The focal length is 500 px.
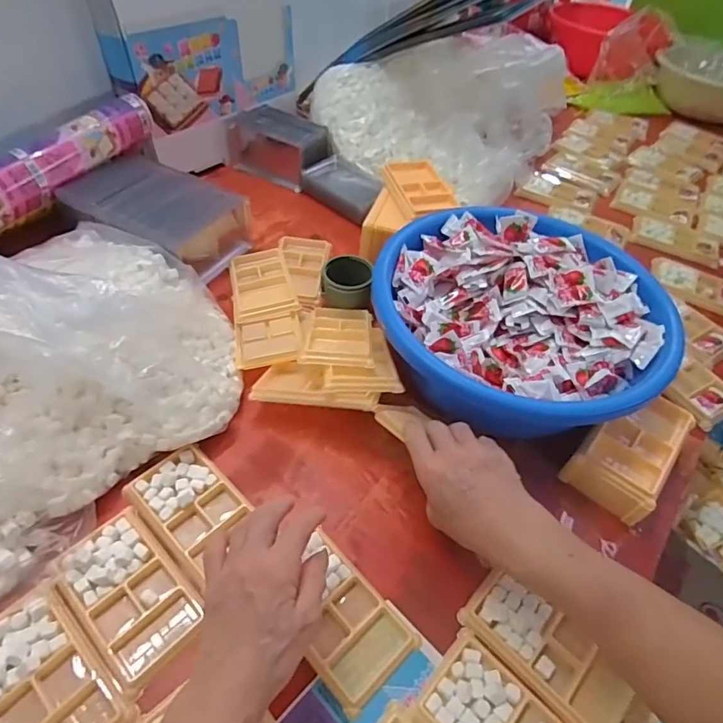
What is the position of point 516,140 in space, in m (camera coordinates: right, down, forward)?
(0.290, -0.415, 0.946)

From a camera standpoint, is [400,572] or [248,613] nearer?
[248,613]

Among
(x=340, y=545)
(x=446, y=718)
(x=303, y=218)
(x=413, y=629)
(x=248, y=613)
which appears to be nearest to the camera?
(x=248, y=613)

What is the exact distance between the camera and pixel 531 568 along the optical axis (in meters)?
0.37

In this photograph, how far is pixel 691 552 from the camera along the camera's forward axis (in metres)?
0.62

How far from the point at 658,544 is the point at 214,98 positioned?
34.15 inches

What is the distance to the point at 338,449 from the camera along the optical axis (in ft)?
1.76

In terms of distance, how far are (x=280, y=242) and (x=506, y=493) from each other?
20.18 inches

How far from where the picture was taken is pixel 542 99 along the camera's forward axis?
3.645 feet

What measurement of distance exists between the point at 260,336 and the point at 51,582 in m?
0.32

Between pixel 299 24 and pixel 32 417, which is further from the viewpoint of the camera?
pixel 299 24

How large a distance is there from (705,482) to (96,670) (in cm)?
74.9

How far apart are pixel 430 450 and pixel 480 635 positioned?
6.20 inches

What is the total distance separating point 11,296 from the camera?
41.8 cm

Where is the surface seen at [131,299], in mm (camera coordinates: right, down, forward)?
(-213, -57, 463)

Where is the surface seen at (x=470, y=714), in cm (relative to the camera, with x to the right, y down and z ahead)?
(8.2, 26.7, 38.1)

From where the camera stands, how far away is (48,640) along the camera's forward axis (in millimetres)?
387

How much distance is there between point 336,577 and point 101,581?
19.6 centimetres

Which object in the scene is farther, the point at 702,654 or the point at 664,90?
the point at 664,90

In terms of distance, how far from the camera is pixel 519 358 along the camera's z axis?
546 mm

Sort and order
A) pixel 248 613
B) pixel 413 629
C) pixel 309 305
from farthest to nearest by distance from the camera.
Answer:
pixel 309 305
pixel 413 629
pixel 248 613

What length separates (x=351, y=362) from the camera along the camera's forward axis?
0.53 meters

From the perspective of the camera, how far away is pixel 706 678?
0.32 metres
